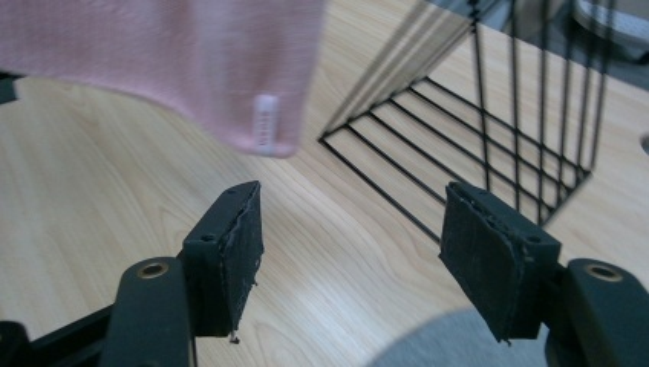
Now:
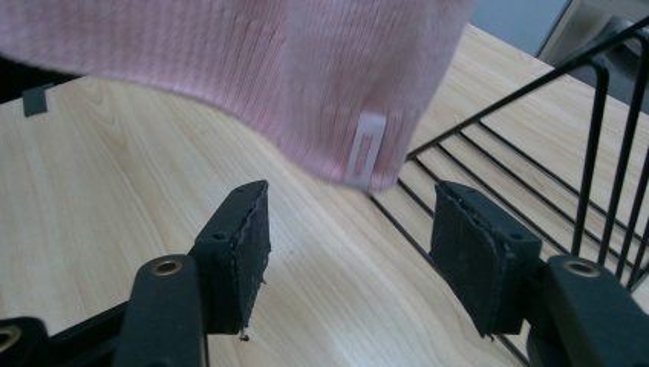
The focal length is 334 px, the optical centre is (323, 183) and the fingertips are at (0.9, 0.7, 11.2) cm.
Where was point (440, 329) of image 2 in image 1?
[397, 252]
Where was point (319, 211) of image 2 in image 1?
[283, 164]
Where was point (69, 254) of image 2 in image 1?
[48, 219]
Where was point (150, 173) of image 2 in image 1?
[124, 146]
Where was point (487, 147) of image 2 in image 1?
[437, 100]
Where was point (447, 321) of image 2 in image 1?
[403, 244]
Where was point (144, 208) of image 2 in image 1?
[119, 175]
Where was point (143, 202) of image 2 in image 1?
[117, 170]
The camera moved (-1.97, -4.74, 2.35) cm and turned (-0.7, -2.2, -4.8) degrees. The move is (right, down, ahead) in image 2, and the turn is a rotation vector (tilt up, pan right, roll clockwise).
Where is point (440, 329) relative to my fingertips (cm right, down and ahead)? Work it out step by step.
Match in image 1: (397, 252)
Lens distortion: small
Corrected for the turn = (397, 252) rotated by (0.7, 2.2, 4.8) degrees = (404, 255)
Disparity in y = 255 - 329 = -74 px
Pixels from centre = 255 - 183 = 72 px
Depth = (focal length · move down - pixels from centre · move ahead) / disparity = (334 · (-4.74) - 72 · 2.35) / (-74) = (-1583.16 - 169.2) / (-74) = -1752.36 / (-74) = 23.7 cm
Right of the camera = (x - centre x) · depth / focal length = (440 - 323) · 23.7 / 334 = 8.3 cm
Down from the camera = (y - centre y) · depth / focal length = (329 - 183) · 23.7 / 334 = 10.4 cm
Offset = (right, down, depth) - fingertips = (8.3, 10.4, 23.7) - (0.9, 0.7, 11.2) = (7.4, 9.7, 12.5) cm
Would closing now pinch that exact spot? no
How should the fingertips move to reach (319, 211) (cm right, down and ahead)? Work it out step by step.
Match in image 1: (283, 164)
Lens distortion: small
Corrected for the turn = (283, 164) rotated by (0.7, 2.2, 4.8) degrees = (298, 157)
Disparity in y = 157 - 211 = -54 px
Pixels from centre = 157 - 183 = -26 px
Depth = (focal length · move down - pixels from centre · move ahead) / disparity = (334 · (-4.74) - (-26) · 2.35) / (-54) = (-1583.16 - (-61.1)) / (-54) = -1522.06 / (-54) = 28.2 cm
Right of the camera = (x - centre x) · depth / focal length = (319 - 323) · 28.2 / 334 = -0.3 cm
Down from the camera = (y - centre y) · depth / focal length = (211 - 183) · 28.2 / 334 = 2.4 cm
Offset = (right, down, depth) - fingertips = (-0.3, 2.4, 28.2) - (0.9, 0.7, 11.2) = (-1.2, 1.7, 17.0) cm
Would closing now pinch that exact spot? no
